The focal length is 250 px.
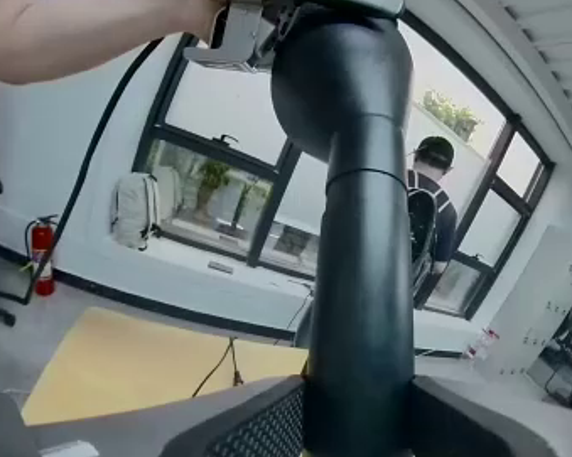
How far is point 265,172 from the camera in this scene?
1740mm

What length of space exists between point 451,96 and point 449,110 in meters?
0.115

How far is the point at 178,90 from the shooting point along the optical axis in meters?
1.543

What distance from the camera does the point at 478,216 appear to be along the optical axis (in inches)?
78.88

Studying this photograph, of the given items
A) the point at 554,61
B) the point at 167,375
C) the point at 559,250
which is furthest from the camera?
the point at 559,250

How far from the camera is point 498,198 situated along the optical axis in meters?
1.955

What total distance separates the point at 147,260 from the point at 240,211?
68.3 centimetres

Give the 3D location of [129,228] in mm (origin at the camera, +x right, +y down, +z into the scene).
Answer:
(-967, -14, 1539)

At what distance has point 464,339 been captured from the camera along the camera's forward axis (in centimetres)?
209.9

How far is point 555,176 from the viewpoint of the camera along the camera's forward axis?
71.23 inches

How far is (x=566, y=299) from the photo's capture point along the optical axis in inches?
62.30

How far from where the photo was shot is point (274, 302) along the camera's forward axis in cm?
175.6

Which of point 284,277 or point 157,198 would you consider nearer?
point 157,198

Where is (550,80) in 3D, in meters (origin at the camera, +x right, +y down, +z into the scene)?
(2.012, -1.324, 1.205)

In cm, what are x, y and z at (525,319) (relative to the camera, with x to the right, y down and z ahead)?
(233.0, 89.4, 169.4)

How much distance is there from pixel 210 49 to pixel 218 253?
177.3cm

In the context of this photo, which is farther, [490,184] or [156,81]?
[490,184]

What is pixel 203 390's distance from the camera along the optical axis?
0.461m

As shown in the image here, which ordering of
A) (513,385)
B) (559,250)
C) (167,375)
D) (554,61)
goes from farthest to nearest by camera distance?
1. (513,385)
2. (559,250)
3. (554,61)
4. (167,375)

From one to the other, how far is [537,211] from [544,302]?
1.054 meters

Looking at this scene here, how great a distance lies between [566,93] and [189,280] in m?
3.354

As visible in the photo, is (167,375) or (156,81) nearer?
(167,375)

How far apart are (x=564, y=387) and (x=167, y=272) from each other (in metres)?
4.449
